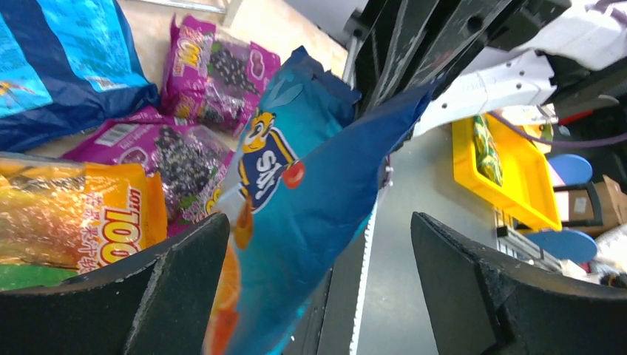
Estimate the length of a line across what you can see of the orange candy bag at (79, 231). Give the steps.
Actual size ~ 7.8 cm
Endpoints: (77, 269), (85, 163)
Size in pixels = sqrt((85 - 77)**2 + (269 - 163)**2) = 106 px
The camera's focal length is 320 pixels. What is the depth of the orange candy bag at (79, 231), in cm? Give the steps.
Distance = focal length * actual size / size in pixels = 320 * 7.8 / 106 = 23.5 cm
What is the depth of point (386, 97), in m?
0.16
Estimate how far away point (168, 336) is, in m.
0.09
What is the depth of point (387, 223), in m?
0.57
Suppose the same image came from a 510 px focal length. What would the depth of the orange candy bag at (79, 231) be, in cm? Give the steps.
Distance = focal length * actual size / size in pixels = 510 * 7.8 / 106 = 37.5 cm
